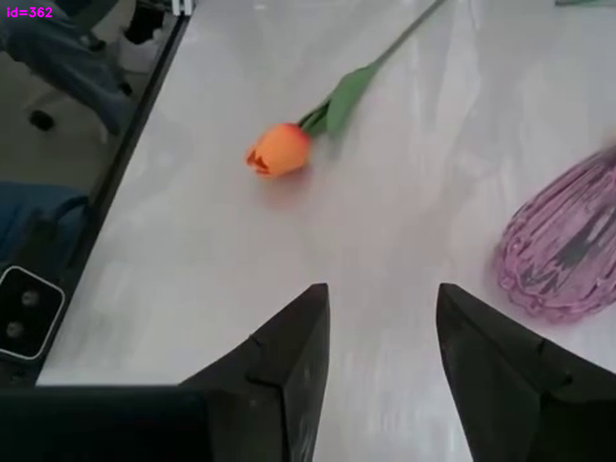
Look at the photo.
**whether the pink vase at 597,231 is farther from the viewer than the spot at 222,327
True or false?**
False

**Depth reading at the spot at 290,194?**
Approximately 29.5 centimeters

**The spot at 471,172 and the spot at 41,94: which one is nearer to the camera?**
The spot at 471,172

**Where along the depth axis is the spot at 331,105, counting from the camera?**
Approximately 30.4 centimeters

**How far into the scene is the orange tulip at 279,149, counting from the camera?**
Approximately 27.3 centimeters

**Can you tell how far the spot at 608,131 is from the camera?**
Approximately 28.2 centimeters

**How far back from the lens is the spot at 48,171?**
Approximately 141.4 centimeters

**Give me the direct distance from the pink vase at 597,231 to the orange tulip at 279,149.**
Approximately 18.6 centimeters

